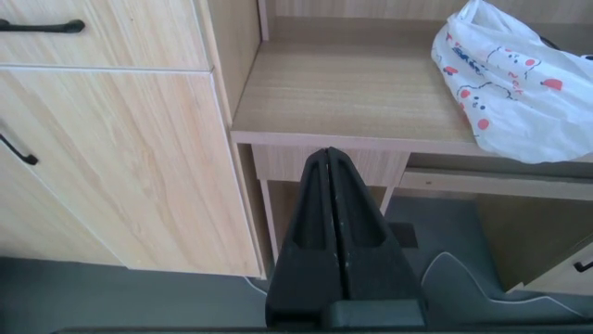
Identify whichever of the spot at pixel (393, 175) and the spot at pixel (496, 226) lies farther from the camera.
A) the spot at pixel (393, 175)
B) the spot at pixel (496, 226)
Answer: B
Estimate the distance that separates the spot at pixel (559, 143) and the spot at pixel (119, 142).
A) 1327 mm
B) 658 mm
C) 2674 mm
D) 327 mm
Answer: B
Which one is closer to the lens, the spot at pixel (559, 143) or the spot at pixel (31, 136), in this image?
A) the spot at pixel (31, 136)
B) the spot at pixel (559, 143)
Answer: B
depth from camera for the spot at pixel (119, 142)
A) 515 mm
B) 342 mm
Answer: A
From this vantage point, how far off is the spot at pixel (473, 71)?
A) 506 mm
B) 835 mm
C) 1378 mm
Answer: A
Report the depth value at the spot at pixel (331, 124).
A) 288 mm
B) 499 mm
Answer: B
